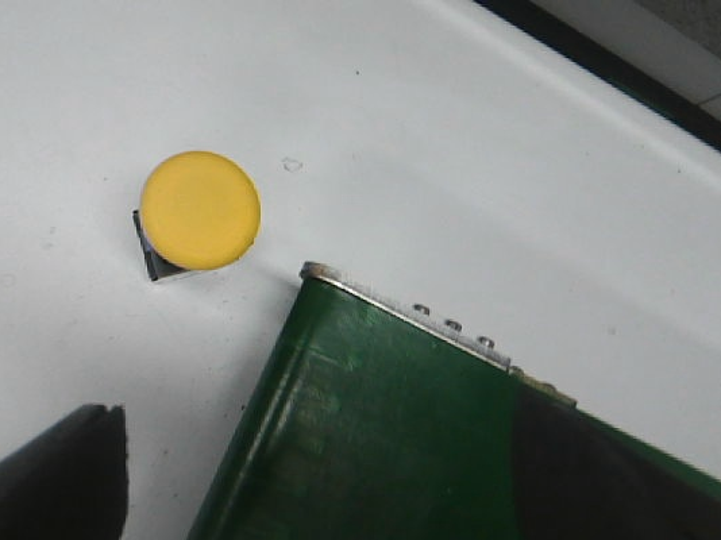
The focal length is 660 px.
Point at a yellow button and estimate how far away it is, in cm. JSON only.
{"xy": [200, 208], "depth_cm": 21.3}
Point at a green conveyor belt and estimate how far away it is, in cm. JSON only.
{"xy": [361, 473], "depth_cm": 22.6}
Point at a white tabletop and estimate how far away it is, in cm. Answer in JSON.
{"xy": [38, 93], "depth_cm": 27.3}
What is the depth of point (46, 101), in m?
0.274
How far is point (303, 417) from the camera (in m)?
0.222
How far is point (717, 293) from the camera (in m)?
0.356
